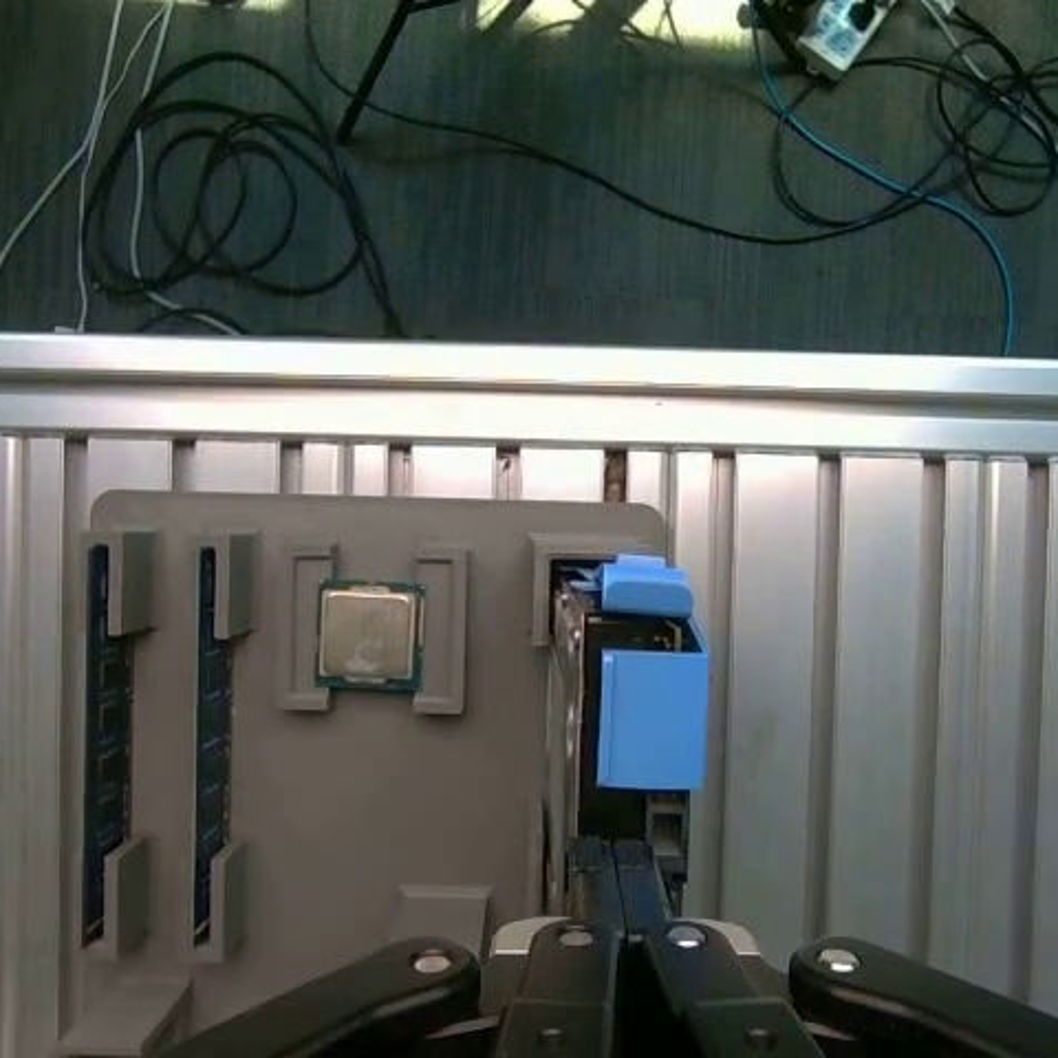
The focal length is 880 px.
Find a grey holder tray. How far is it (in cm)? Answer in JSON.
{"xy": [305, 884], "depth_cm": 31.6}
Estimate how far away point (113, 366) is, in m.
0.318
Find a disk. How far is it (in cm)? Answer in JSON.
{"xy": [653, 715], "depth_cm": 16.4}
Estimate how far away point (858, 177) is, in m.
1.161
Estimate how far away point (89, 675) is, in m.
0.283
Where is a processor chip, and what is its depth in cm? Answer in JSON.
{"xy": [371, 635], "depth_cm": 30.1}
